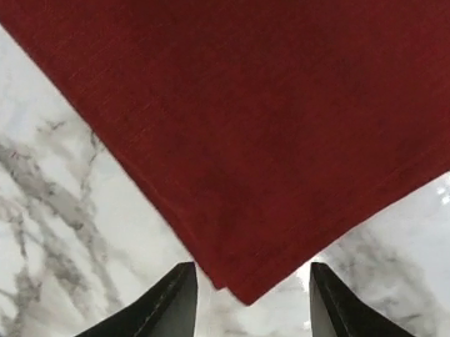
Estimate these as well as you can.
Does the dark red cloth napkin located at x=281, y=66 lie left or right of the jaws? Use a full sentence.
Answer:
From the hand's current position, the dark red cloth napkin located at x=281, y=66 is to the right.
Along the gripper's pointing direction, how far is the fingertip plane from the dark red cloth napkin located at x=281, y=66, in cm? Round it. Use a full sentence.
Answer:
The approach depth from the fingertips to the dark red cloth napkin located at x=281, y=66 is about 9 cm.
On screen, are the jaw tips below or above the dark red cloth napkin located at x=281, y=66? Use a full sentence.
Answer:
The jaw tips appear below the dark red cloth napkin located at x=281, y=66 in the photo.
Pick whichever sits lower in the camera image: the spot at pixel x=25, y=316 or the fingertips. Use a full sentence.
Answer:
In the camera image, the spot at pixel x=25, y=316 appears lower than the fingertips.
